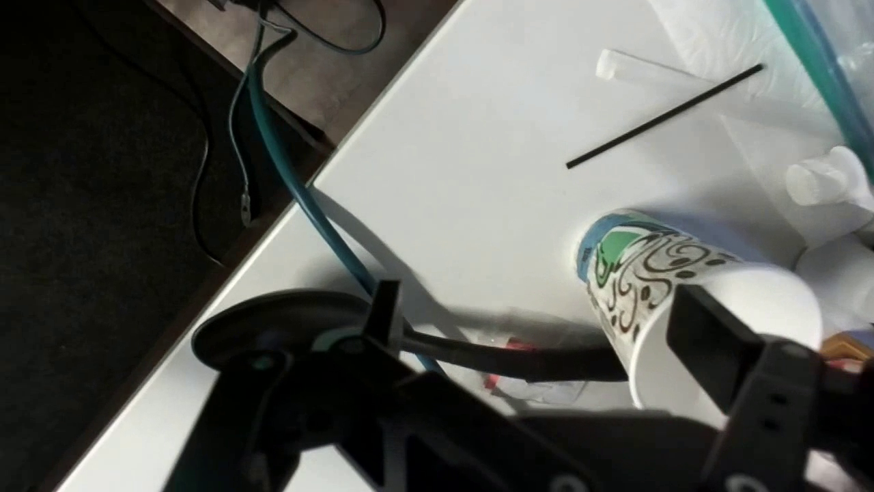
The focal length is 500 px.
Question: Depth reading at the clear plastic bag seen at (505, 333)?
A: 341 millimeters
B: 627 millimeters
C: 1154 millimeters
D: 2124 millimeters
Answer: A

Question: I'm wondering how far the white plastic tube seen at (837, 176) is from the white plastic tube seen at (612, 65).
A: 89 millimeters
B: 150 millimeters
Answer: B

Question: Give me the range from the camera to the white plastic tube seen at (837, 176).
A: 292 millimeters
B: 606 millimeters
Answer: A

